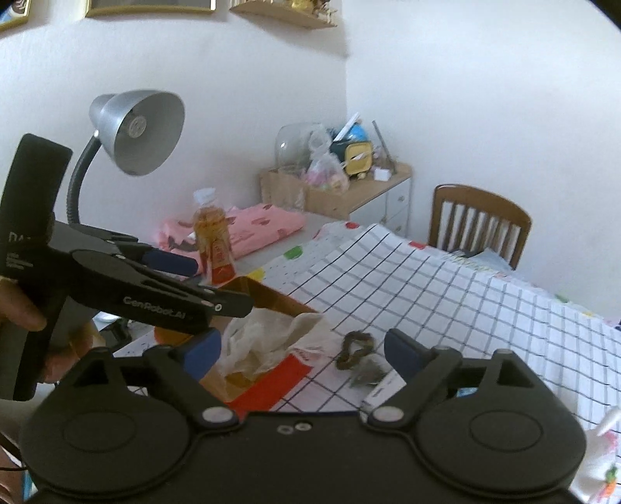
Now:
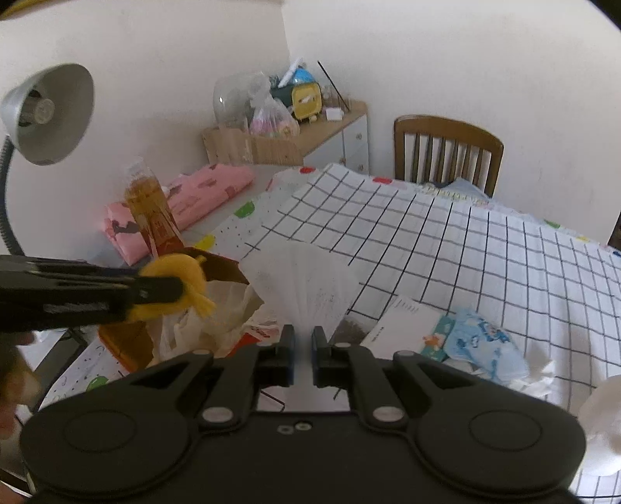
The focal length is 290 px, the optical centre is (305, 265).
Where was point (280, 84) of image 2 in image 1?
[336, 138]
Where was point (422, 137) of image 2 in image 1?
[459, 206]
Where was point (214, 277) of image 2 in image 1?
[263, 305]
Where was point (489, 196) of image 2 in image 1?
[513, 268]
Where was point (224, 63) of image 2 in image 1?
[288, 109]
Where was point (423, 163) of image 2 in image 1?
[456, 232]
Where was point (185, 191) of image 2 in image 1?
[239, 224]
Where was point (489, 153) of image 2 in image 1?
[518, 228]
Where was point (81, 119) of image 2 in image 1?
[168, 143]
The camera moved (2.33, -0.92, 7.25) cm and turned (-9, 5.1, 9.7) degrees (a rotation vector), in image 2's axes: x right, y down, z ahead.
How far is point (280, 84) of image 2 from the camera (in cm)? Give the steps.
Same point in image 1: (336, 138)
Lens distortion: too large to triangulate
Depth ~ 94.0 cm
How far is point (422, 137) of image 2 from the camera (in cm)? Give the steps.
Same point in image 1: (459, 206)
Lens distortion: too large to triangulate
Depth ~ 102.4 cm
